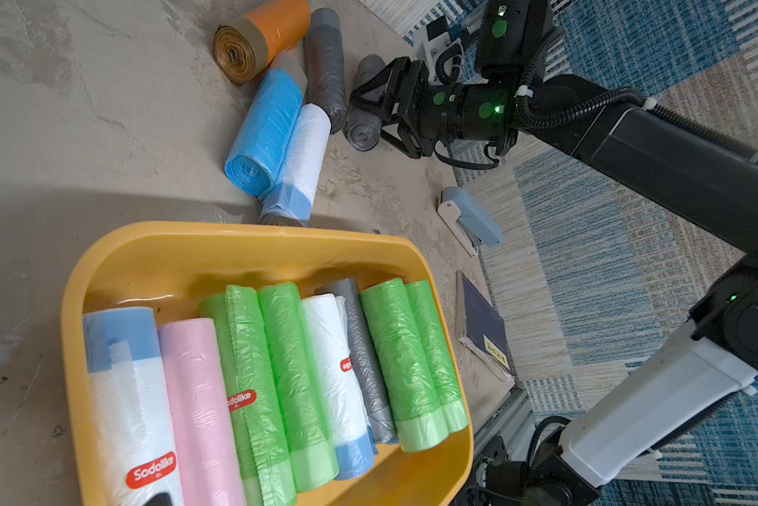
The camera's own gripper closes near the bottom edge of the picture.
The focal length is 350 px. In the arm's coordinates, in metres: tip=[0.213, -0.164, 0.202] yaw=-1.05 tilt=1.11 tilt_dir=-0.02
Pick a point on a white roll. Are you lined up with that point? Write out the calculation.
White roll: pixel (136, 446)
Spot straight below the gripper: (125, 486)
Error right in the image ≈ -0.013 m, after correcting for the viewing angle (in raw pixels, the point is right of the landing spot)
Error up in the image ≈ 0.019 m
Image right, in the arm's axes = (cos(yaw), sin(yaw)) = (cos(-1.05), sin(-1.05)) = (0.498, -0.867)
Image up, in the arm's axes = (-sin(yaw), cos(yaw)) = (0.867, 0.498)
Move = error right * image right + error up * image up = -0.013 * (0.498, -0.867) + 0.019 * (0.867, 0.498) = (0.010, 0.021) m
Goal = tip + move = (0.213, -0.164) + (0.010, 0.021) = (0.223, -0.143) m
Length of the move = sqrt(0.010^2 + 0.021^2) = 0.023 m
Lined up (within 0.02 m)? 0.023 >= 0.02, so no
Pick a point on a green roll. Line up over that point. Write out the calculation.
Green roll: pixel (312, 451)
Spot straight below the gripper: (125, 486)
Error right in the image ≈ 0.109 m
Error up in the image ≈ 0.021 m
Image right, in the arm's axes = (cos(yaw), sin(yaw)) = (cos(-1.05), sin(-1.05)) = (0.498, -0.867)
Image up, in the arm's axes = (-sin(yaw), cos(yaw)) = (0.867, 0.498)
Move = error right * image right + error up * image up = 0.109 * (0.498, -0.867) + 0.021 * (0.867, 0.498) = (0.072, -0.084) m
Goal = tip + move = (0.213, -0.164) + (0.072, -0.084) = (0.285, -0.248) m
Length of the move = sqrt(0.072^2 + (-0.084)^2) = 0.111 m
Lined up before the move (within 0.02 m)? 0.111 >= 0.02, so no
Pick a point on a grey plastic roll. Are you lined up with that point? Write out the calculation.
Grey plastic roll: pixel (362, 347)
Spot straight below the gripper: (125, 486)
Error right in the image ≈ 0.164 m
Error up in the image ≈ 0.108 m
Image right, in the arm's axes = (cos(yaw), sin(yaw)) = (cos(-1.05), sin(-1.05)) = (0.498, -0.867)
Image up, in the arm's axes = (-sin(yaw), cos(yaw)) = (0.867, 0.498)
Move = error right * image right + error up * image up = 0.164 * (0.498, -0.867) + 0.108 * (0.867, 0.498) = (0.175, -0.088) m
Goal = tip + move = (0.213, -0.164) + (0.175, -0.088) = (0.388, -0.252) m
Length of the move = sqrt(0.175^2 + (-0.088)^2) = 0.196 m
Lined up (within 0.02 m)? 0.196 >= 0.02, so no
